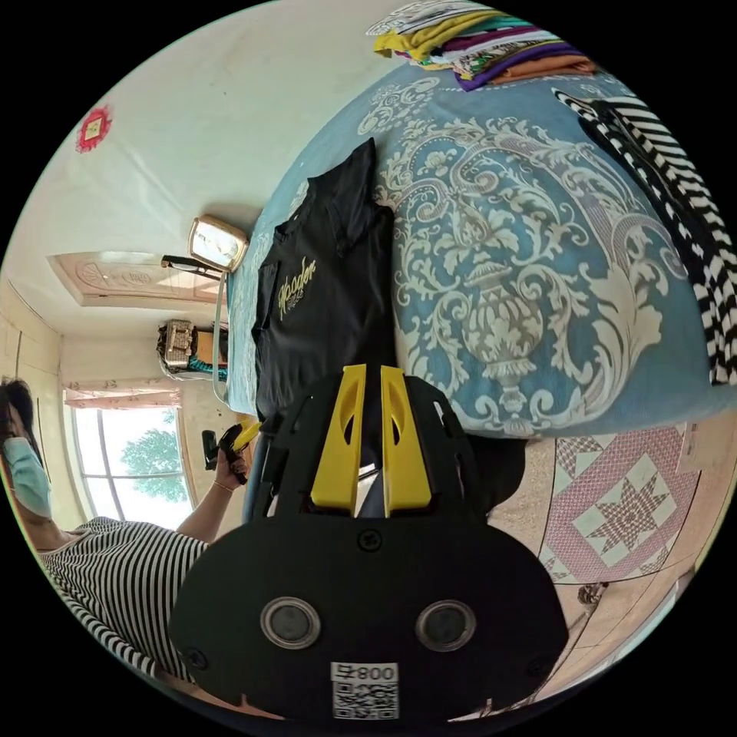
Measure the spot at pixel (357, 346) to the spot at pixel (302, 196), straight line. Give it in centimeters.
56 centimeters.
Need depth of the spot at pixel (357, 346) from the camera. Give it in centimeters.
26 centimeters.
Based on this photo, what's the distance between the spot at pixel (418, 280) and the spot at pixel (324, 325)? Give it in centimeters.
18 centimeters.
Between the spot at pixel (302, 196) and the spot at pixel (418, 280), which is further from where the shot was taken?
The spot at pixel (302, 196).
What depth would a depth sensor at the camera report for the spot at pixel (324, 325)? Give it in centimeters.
34 centimeters.
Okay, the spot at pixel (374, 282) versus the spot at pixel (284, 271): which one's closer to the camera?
The spot at pixel (374, 282).
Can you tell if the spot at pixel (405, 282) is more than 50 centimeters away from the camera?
No.
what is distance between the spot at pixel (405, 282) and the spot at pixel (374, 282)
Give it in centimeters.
4 centimeters.
